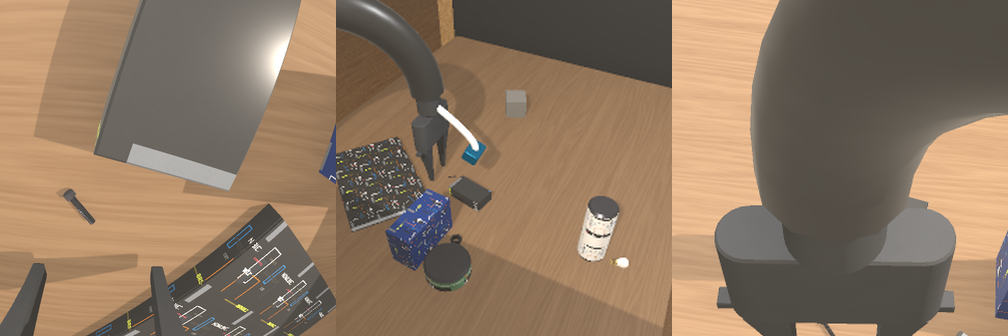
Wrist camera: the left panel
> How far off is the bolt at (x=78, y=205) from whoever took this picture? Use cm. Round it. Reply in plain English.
The camera is 10 cm from the bolt at (x=78, y=205).
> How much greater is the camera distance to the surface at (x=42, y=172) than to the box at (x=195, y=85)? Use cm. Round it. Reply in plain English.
3 cm behind.
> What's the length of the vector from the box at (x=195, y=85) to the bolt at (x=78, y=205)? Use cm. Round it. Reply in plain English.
roughly 7 cm
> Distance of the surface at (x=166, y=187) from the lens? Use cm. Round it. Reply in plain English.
About 11 cm.
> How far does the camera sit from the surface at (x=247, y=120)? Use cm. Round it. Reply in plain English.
Somewhere near 7 cm.
